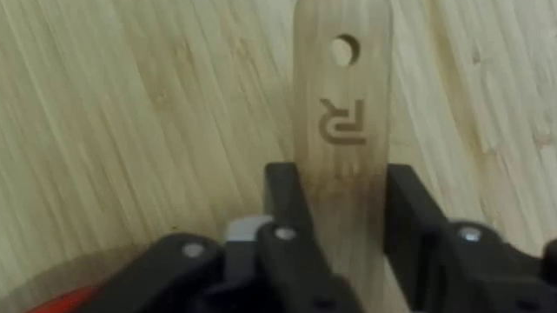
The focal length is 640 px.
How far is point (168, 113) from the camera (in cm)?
27.5
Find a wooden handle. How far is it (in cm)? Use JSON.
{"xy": [344, 12], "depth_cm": 15.4}
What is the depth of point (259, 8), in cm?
26.3
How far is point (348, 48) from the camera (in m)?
0.158
